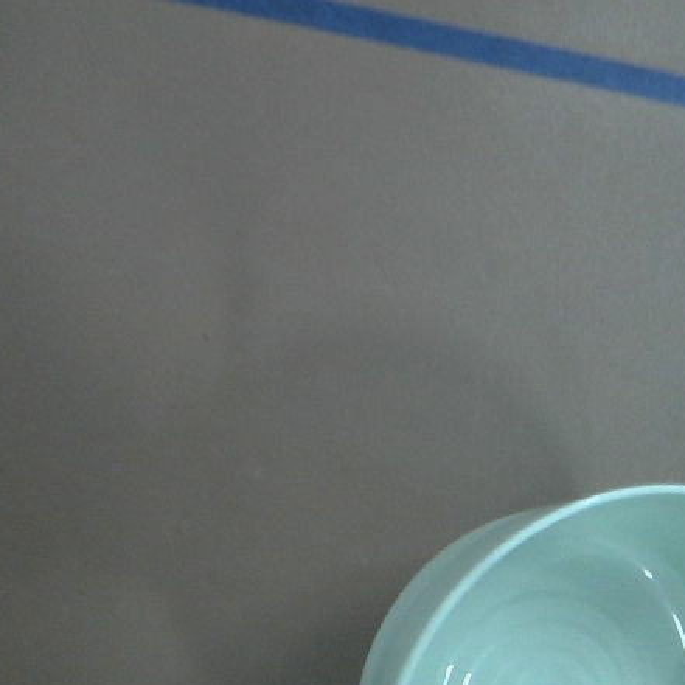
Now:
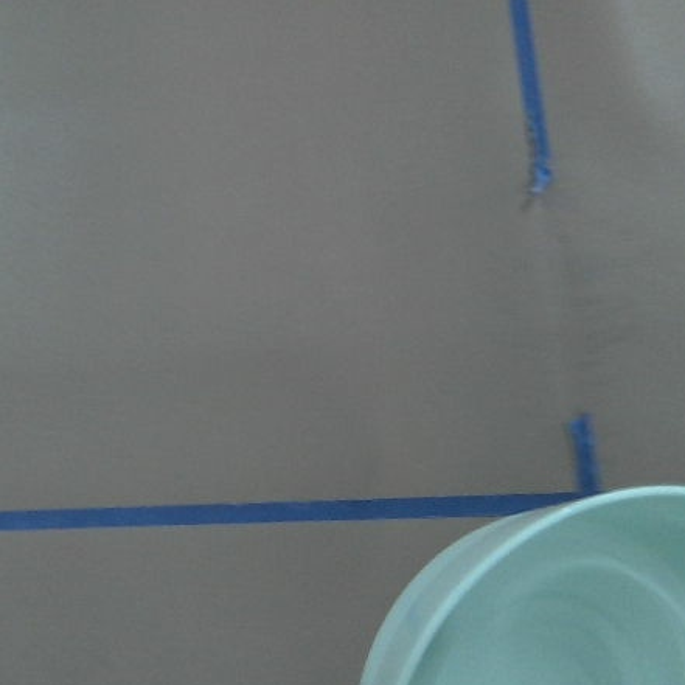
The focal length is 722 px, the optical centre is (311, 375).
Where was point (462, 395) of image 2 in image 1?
out of view
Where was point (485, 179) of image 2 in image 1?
out of view
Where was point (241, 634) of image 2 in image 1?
out of view
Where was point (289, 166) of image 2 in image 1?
out of view
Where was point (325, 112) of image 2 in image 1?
out of view
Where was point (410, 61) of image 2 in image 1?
out of view
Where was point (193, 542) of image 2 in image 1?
out of view
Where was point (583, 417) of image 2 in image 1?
out of view
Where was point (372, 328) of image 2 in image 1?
out of view
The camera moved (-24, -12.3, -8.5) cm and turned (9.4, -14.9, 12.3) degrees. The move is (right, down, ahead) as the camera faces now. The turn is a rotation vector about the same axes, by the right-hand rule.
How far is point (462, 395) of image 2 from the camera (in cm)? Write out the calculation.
In image 1: out of view, so can't triangulate
Depth ≈ 35.5 cm
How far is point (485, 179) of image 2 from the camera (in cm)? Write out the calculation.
In image 1: out of view, so can't triangulate
Depth ≈ 37.8 cm
